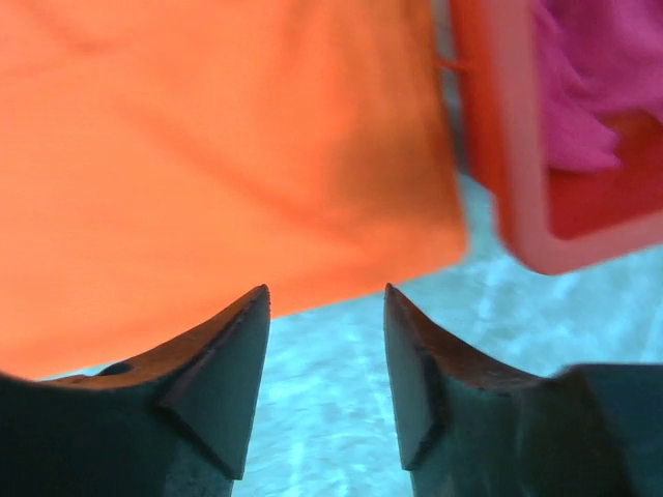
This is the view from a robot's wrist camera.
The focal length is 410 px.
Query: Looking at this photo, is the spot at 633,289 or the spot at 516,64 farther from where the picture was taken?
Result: the spot at 633,289
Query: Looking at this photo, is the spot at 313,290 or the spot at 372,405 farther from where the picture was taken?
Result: the spot at 372,405
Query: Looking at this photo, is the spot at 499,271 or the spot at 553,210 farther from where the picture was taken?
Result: the spot at 499,271
